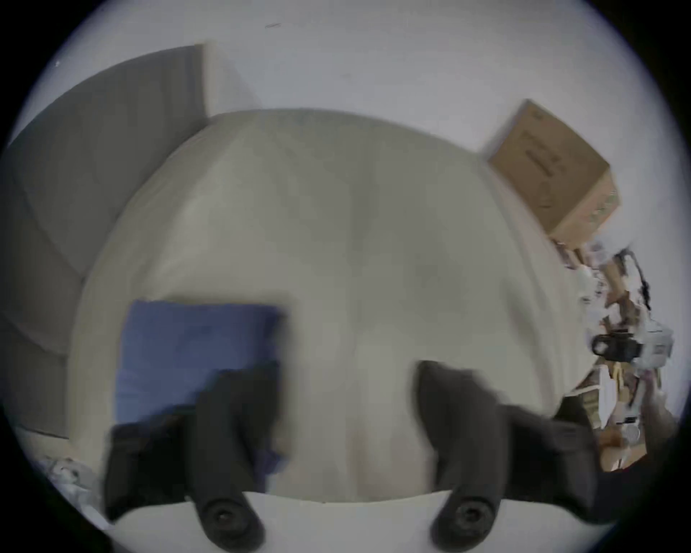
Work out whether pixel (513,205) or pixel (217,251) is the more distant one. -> pixel (513,205)
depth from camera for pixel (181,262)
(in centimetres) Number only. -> 23.9
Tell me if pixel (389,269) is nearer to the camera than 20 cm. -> No
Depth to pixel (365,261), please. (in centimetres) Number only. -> 30.3
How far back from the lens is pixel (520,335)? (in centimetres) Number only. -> 30.0
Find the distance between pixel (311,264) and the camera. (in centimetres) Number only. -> 28.1
